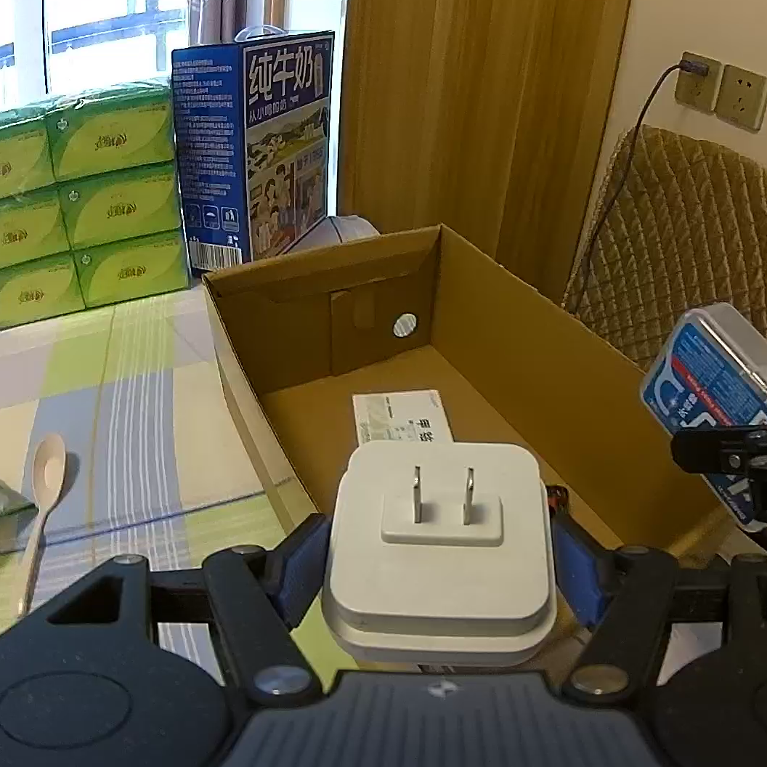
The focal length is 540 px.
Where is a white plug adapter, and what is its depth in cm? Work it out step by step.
Pixel: (442, 552)
Opposite edges: (329, 550), (552, 556)
Span in pixels = sqrt((552 - 329)^2 + (556 - 550)^2) = 223 px
Actual span: about 5.5 cm
Distance from the camera = focal length * actual span / span in pixels = 540 * 5.5 / 223 = 13.3 cm
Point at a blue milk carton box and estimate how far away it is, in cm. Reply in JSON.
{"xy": [253, 106], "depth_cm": 48.3}
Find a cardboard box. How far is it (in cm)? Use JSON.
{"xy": [305, 329], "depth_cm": 44.5}
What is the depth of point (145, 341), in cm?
50.7
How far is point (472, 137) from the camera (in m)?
0.788
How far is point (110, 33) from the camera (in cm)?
202.3
